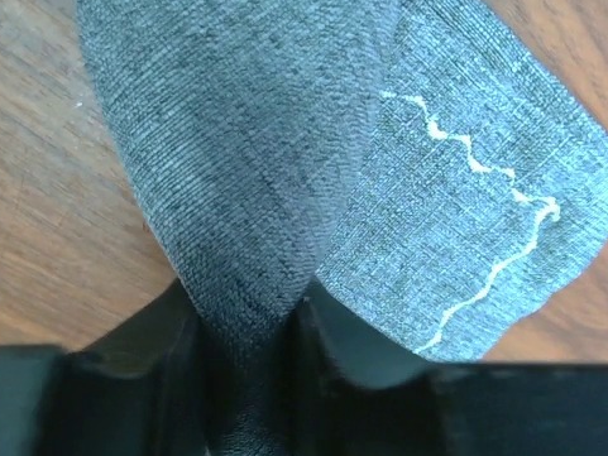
The camera is separated from the cloth at <321, 108> by 92 millimeters.
The lateral shift required before the jaws line up with the cloth at <321, 108> is 14 millimeters right.
